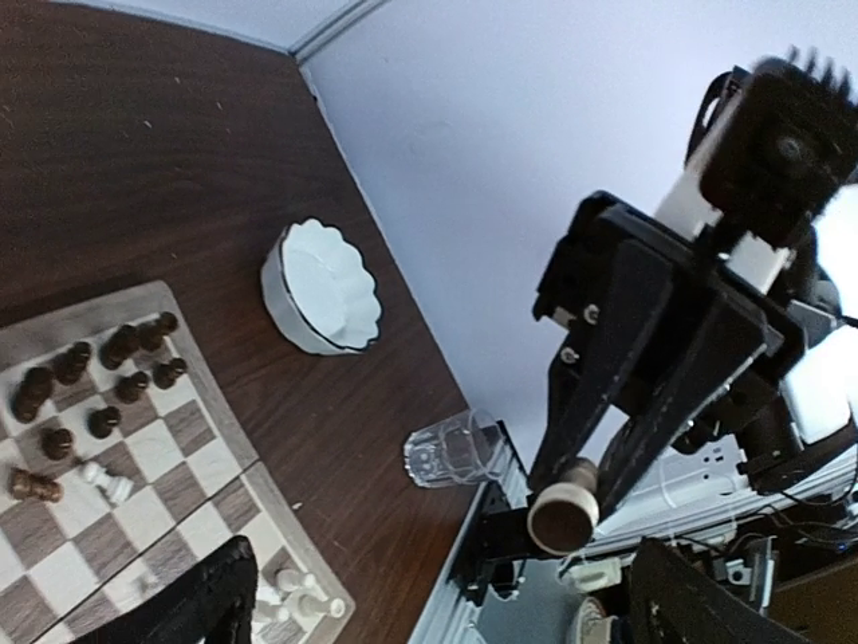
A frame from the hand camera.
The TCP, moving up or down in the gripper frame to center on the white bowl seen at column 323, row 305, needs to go 71 mm down.
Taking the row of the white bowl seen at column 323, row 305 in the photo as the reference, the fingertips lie below it.
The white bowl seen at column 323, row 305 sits 386 mm from the gripper's fingertips.
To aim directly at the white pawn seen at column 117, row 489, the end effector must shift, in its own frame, down.
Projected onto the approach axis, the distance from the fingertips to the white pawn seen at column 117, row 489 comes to 70 mm.
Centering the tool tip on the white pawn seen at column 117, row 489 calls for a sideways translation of 170 mm to the left.
